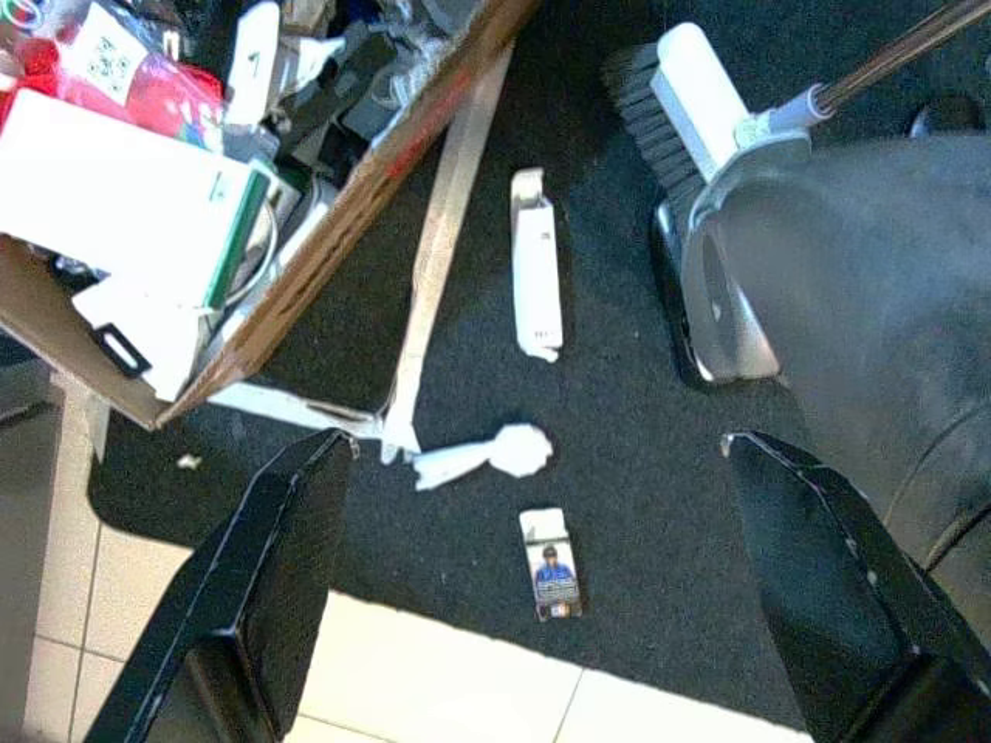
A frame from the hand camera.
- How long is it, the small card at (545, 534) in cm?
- 12.2 cm
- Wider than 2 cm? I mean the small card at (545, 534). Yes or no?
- yes
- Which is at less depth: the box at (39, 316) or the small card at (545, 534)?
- the box
